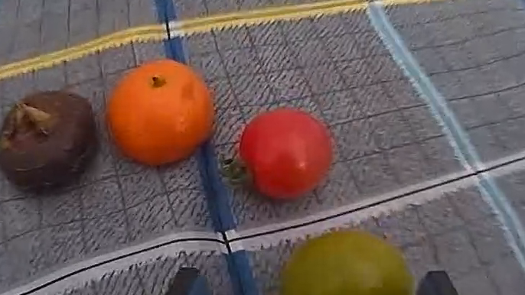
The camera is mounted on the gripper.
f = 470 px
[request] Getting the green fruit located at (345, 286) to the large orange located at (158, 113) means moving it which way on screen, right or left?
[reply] Left.
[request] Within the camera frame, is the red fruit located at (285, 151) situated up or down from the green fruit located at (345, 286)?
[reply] Up.
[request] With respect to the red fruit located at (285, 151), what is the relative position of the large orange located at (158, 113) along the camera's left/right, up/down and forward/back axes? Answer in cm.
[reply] 4.4 cm left, 1.3 cm up, 0.2 cm forward.
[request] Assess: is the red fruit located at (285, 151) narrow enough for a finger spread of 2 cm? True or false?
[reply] False.
